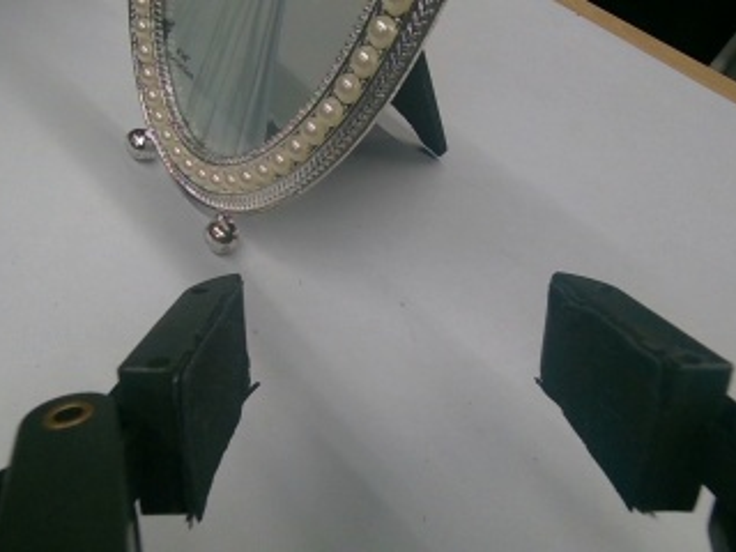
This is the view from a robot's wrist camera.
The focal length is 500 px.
Which is the closer of the two, point (438, 95) or point (670, 396)? Pretty sure it's point (670, 396).
From the camera's viewpoint, is point (435, 332) closer in than point (695, 359)? No.
Which has the larger depth value, point (394, 472) or point (81, 401)? point (394, 472)
At what distance from the camera does point (247, 26) appear, in m? About 0.150 m.
